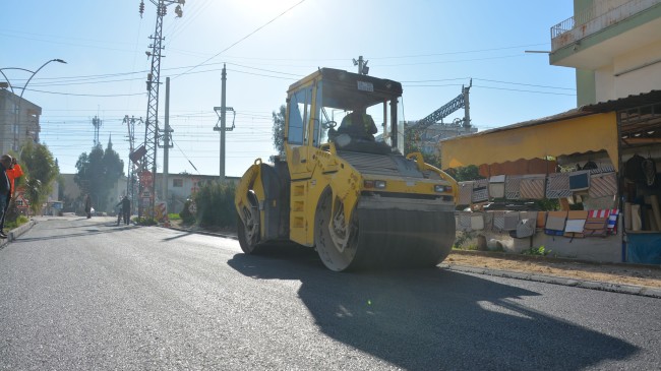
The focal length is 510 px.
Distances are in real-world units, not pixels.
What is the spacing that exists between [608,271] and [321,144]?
4.61 metres

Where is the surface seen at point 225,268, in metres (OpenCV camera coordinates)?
(-1.53, 1.21, 7.39)

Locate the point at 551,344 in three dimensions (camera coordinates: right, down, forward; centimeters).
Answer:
(153, 110, 353)

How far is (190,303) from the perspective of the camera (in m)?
4.79

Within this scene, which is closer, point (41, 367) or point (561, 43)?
point (41, 367)

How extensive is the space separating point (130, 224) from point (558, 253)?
25.3 meters

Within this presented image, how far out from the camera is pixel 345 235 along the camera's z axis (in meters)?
6.74

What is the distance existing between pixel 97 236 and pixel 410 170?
1139 cm

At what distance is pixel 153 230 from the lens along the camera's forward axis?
68.7ft

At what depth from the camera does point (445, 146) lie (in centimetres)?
1274

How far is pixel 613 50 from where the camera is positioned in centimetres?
1614

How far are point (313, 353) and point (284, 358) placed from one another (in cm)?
21

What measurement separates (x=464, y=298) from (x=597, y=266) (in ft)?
13.6

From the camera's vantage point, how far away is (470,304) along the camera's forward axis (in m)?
4.87

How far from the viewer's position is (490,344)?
3.52 meters

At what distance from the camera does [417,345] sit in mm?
3459

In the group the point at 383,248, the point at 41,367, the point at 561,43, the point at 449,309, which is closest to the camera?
the point at 41,367

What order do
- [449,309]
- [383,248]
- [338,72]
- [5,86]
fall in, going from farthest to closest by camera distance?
[5,86] > [338,72] > [383,248] > [449,309]

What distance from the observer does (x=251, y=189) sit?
382 inches

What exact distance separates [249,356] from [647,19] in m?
15.4

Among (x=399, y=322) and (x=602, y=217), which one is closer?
(x=399, y=322)

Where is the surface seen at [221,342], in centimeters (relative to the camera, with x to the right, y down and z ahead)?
(-76, 108, 352)

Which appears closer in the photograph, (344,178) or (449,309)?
(449,309)
